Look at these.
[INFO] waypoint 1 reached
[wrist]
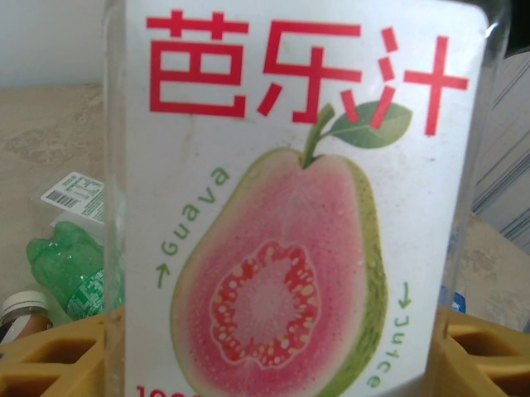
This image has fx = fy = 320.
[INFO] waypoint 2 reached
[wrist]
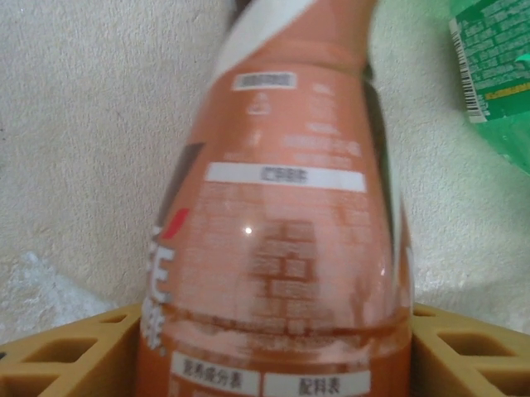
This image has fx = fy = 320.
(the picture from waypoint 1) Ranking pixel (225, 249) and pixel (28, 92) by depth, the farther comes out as pixel (28, 92).
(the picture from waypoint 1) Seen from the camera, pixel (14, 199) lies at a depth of 14.3 inches.
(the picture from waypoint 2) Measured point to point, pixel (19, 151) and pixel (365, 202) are 3.9 inches apart.
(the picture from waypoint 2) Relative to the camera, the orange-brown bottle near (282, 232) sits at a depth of 2.2 inches.
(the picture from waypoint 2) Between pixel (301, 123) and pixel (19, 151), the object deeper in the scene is pixel (19, 151).
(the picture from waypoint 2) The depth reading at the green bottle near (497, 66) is 3.2 inches.
